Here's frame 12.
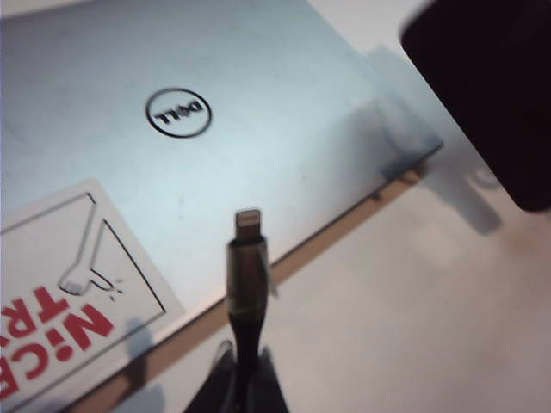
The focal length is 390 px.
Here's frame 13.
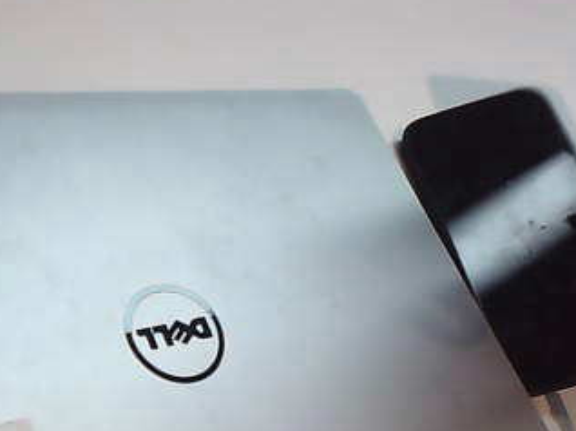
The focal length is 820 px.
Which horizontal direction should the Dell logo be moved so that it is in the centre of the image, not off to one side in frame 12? right
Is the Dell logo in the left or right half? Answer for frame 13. left
